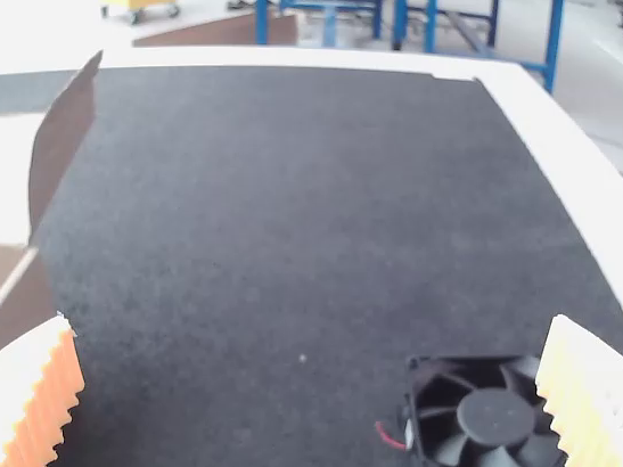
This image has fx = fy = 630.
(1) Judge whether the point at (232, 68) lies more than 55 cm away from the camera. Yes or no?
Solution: yes
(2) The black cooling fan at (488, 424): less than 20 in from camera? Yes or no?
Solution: yes
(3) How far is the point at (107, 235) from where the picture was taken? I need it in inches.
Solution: 19.6
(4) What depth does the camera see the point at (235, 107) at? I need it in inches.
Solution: 30.3
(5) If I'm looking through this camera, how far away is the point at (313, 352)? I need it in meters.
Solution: 0.389
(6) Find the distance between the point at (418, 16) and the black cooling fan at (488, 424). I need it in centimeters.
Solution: 469.9
